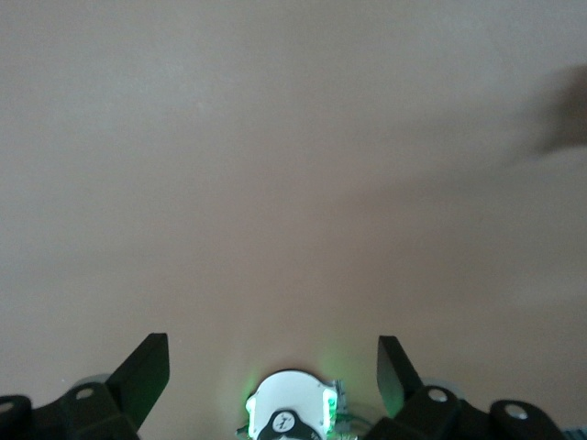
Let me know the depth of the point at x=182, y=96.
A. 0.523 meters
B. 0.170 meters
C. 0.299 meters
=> A
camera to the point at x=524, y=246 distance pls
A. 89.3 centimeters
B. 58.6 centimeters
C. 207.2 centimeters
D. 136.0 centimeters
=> B
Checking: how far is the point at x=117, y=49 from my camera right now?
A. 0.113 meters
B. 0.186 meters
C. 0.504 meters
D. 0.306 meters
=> C
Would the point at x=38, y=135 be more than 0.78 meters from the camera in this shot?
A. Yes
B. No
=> B
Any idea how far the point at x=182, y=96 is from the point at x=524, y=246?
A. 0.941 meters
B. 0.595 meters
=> B
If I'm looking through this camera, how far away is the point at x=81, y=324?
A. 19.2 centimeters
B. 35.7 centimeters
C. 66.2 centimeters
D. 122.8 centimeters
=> C
